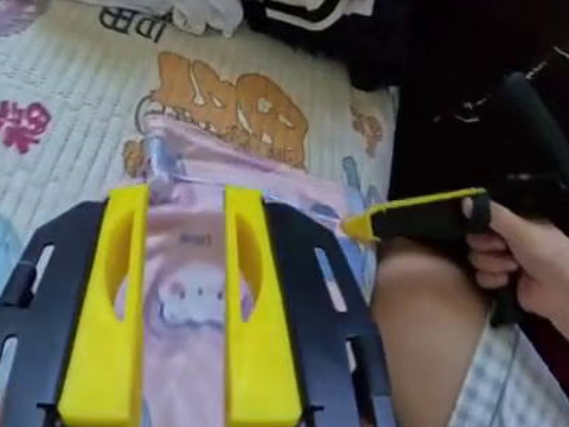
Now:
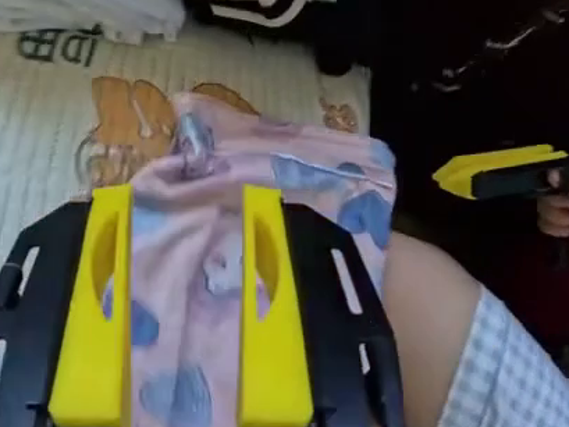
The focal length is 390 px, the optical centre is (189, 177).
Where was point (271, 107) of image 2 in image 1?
[307, 105]
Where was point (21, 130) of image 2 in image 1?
[93, 79]
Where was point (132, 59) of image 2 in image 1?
[194, 43]
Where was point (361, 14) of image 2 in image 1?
[391, 34]
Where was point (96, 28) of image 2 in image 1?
[167, 15]
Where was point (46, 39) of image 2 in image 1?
[124, 16]
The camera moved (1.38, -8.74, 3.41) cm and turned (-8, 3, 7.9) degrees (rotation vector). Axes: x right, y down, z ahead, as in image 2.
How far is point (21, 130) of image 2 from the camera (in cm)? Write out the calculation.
Same point in image 1: (93, 79)
Lens distortion: too large to triangulate
Depth ≈ 30.6 cm
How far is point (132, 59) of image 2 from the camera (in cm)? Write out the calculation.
Same point in image 1: (194, 43)
Lens distortion: small
Without the rotation = (194, 43) rotated by (8, -3, -7.9) degrees = (150, -19)
Shift in y = -19 - 59 = -78 px
Pixels from centre = -19 - 177 = -196 px
Depth = (focal length * move down - pixels from centre * move ahead) / shift = (390 * (-8.74) - (-196) * 3.41) / (-78) = (-3408.6 - (-668.36)) / (-78) = -2740.24 / (-78) = 35.1 cm
